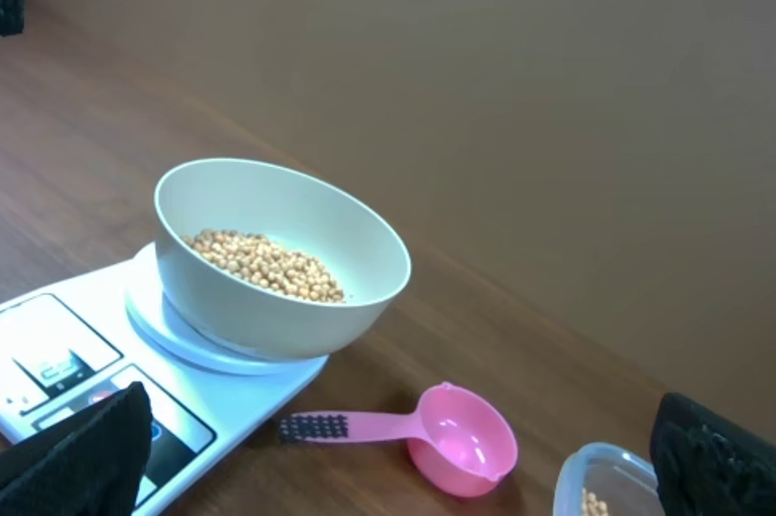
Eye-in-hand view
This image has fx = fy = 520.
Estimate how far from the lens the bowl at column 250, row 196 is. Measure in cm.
39.8 cm
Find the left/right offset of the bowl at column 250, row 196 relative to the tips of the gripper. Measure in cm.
11.9 cm left
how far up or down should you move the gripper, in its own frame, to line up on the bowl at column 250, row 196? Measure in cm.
7.3 cm down
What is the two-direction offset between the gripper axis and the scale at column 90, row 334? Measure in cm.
18.0 cm left / 10.7 cm down
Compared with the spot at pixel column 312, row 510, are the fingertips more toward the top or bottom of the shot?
Top
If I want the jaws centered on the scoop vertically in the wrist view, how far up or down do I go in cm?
21.2 cm down
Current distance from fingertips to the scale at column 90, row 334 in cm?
26.9 cm
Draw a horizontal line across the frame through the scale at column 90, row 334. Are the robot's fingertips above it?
No
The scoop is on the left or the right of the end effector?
Right
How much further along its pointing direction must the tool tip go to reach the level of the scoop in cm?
19.0 cm
